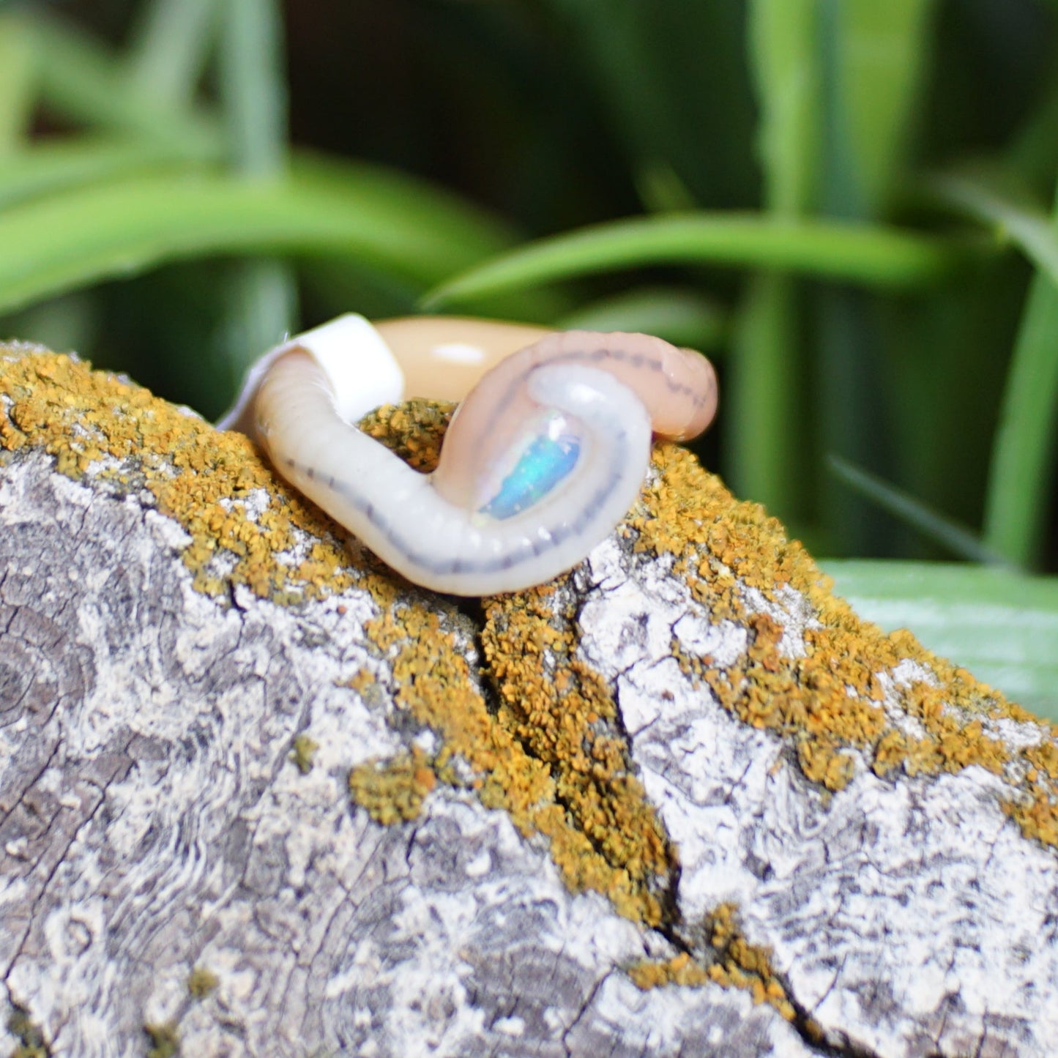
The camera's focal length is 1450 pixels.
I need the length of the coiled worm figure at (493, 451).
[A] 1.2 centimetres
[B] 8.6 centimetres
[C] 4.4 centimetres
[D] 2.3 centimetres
[D] 2.3 centimetres
